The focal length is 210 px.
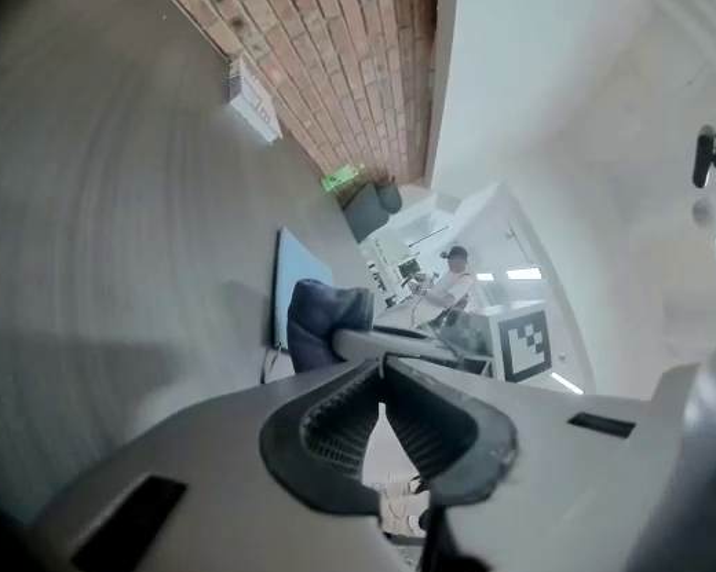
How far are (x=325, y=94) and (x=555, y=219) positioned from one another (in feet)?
6.869

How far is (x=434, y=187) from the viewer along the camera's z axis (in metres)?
1.524

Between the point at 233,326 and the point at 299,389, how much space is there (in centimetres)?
14.7

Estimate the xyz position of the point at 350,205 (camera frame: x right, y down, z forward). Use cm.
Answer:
(-5.3, -50.2, 124.2)

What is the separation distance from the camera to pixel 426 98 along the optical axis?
2.398 ft

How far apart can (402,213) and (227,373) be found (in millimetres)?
1730

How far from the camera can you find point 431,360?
5.87 inches

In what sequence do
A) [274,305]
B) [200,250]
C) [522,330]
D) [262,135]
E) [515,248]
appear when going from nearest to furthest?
[522,330], [200,250], [274,305], [262,135], [515,248]

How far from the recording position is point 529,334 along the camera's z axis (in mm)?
132

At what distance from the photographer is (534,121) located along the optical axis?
936 millimetres

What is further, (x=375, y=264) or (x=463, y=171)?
(x=375, y=264)

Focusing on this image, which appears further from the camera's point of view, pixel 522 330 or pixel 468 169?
pixel 468 169

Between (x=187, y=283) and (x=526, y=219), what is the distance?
7.151 feet

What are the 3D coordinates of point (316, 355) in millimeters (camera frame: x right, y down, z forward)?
(-33, 55, 163)

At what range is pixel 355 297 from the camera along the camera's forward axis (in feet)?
0.576

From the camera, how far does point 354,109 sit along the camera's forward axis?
69.6 centimetres

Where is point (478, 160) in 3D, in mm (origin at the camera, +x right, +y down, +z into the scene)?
(947, -983, 1301)

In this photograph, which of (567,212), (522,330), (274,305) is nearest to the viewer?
(522,330)

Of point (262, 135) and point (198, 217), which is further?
point (262, 135)

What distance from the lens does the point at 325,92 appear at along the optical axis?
0.574 metres

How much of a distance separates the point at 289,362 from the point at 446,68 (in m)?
0.993

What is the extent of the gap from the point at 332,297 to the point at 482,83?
3.599 feet

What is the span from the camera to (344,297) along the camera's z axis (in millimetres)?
173
